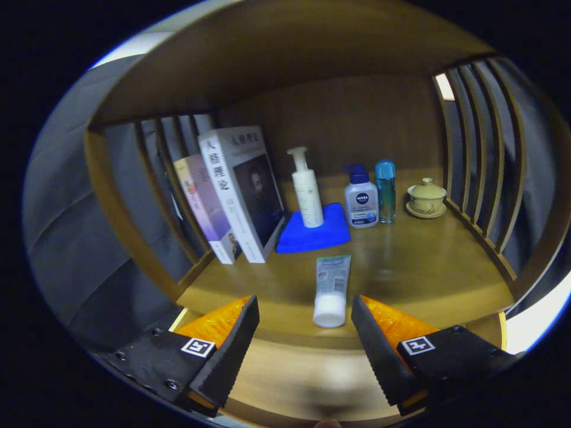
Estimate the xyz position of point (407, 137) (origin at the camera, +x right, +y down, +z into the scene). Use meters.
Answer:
(0.258, -0.197, 0.334)

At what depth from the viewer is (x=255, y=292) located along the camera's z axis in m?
0.274

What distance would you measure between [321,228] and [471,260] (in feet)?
0.909

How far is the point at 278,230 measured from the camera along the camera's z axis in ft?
1.345

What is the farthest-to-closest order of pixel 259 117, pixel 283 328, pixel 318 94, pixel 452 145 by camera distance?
pixel 259 117, pixel 318 94, pixel 452 145, pixel 283 328

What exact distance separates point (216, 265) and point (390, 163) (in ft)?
1.305

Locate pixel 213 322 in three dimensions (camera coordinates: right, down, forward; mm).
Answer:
(-47, 74, 96)

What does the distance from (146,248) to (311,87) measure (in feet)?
1.577

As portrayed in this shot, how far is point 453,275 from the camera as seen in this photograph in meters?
0.180

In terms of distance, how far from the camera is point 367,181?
1.055ft

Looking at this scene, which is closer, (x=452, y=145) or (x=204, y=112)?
(x=452, y=145)

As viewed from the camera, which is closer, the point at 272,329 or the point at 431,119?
the point at 272,329

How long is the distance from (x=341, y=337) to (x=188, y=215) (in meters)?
0.347

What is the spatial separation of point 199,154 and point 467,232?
0.509 metres

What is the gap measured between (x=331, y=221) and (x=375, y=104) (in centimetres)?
31.1

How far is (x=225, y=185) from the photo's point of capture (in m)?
0.283

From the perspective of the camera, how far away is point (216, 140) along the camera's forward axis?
0.834 ft

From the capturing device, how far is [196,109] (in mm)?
353

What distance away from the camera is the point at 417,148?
1.100ft

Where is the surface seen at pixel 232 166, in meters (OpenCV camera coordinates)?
(-0.082, -0.083, 0.285)

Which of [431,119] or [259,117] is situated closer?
[431,119]

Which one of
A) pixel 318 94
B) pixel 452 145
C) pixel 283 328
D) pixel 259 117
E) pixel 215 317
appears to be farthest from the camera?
pixel 259 117

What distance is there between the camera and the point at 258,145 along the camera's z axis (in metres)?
0.376
